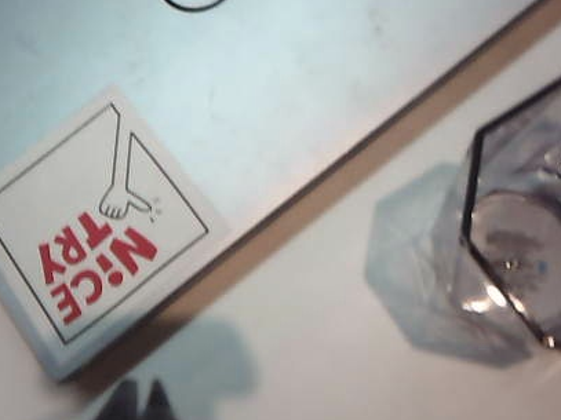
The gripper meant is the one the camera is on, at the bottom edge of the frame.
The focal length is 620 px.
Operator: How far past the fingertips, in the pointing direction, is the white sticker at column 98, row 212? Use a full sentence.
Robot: For the fingertips to be even with the white sticker at column 98, row 212, the arm must advance 16.2cm.
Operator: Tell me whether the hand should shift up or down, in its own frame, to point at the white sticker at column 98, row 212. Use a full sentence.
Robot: For pointing at the white sticker at column 98, row 212, the required vertical shift in the gripper frame is down.
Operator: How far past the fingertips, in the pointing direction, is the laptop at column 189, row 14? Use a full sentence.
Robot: For the fingertips to be even with the laptop at column 189, row 14, the arm must advance 22.4cm.
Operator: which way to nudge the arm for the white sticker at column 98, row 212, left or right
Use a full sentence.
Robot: Relative to the gripper, the white sticker at column 98, row 212 is on the left.
